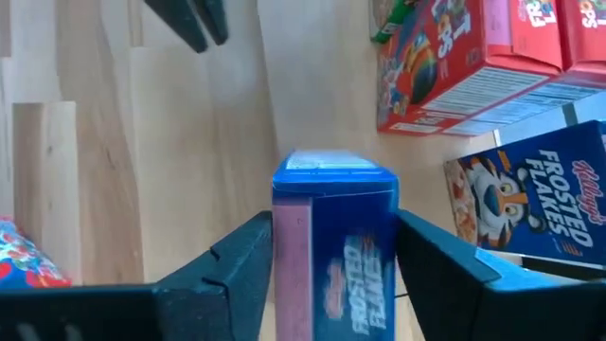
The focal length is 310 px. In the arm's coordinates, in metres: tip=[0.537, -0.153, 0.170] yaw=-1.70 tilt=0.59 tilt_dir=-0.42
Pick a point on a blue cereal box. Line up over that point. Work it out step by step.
Blue cereal box: pixel (337, 247)
Spot straight below the gripper: (338, 222)
Gap right in the picture ≈ -0.004 m
Gap up in the picture ≈ -0.008 m
Picture right, in the arm's axes = (cos(yaw), sin(yaw)) = (cos(-1.70), sin(-1.70)) = (-0.129, -0.992)
Picture up, in the arm's axes = (-sin(yaw), cos(yaw)) = (0.992, -0.129)
Move = gap right × picture right + gap up × picture up = -0.004 × (-0.129, -0.992) + (-0.008) × (0.992, -0.129) = (-0.007, 0.005) m
Goal = tip + move = (0.537, -0.153) + (-0.007, 0.005) = (0.530, -0.148) m
Length of the move = √((-0.007)² + 0.005²) = 0.009 m
Already lined up (within 0.02 m)? 0.009 < 0.02, so yes
